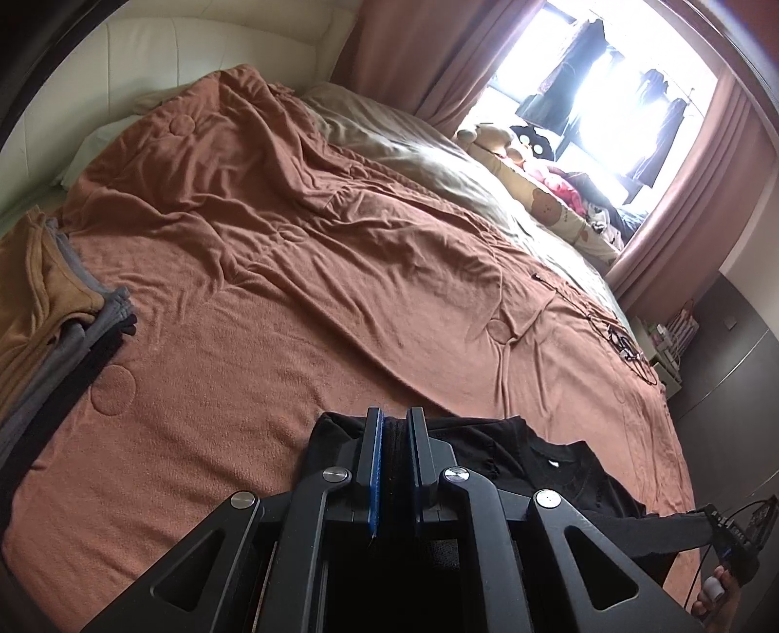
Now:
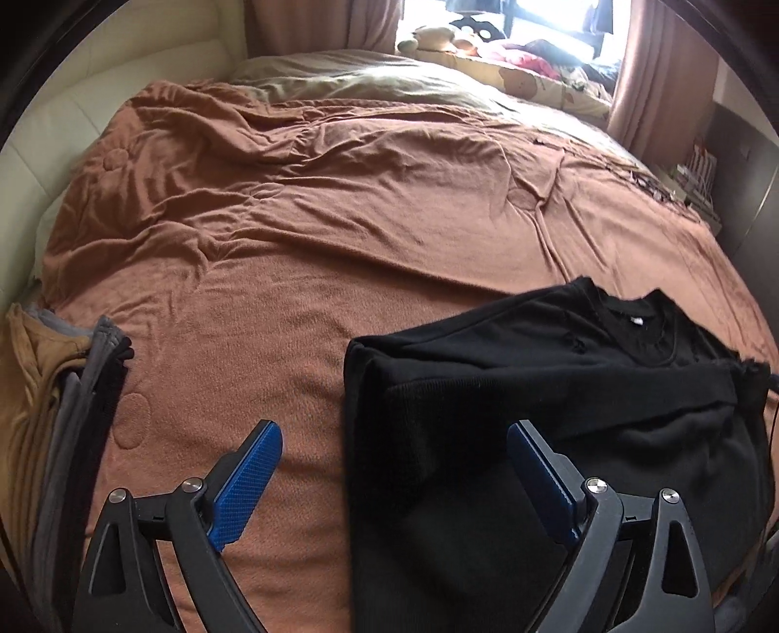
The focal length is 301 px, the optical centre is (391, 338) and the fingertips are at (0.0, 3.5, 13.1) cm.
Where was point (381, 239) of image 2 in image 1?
[371, 330]
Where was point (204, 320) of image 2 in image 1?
[206, 336]
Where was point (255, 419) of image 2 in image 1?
[229, 442]
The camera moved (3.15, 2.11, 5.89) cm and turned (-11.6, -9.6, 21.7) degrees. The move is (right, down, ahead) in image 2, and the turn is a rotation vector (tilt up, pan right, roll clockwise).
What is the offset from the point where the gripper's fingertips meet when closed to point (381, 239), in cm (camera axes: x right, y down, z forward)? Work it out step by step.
In image 1: (371, 330)
Lens distortion: too large to triangulate
Depth by eye ≈ 32.0 cm
Right of the camera ≈ -1.1 cm
Down from the camera ≈ -11.0 cm
From the fingertips = (right, down, depth) − fingertips = (-1.1, -11.0, 32.0) − (0.0, 3.5, 13.1) = (-1.1, -14.5, 18.9) cm
If I closed now, would that point be between the fingertips? no
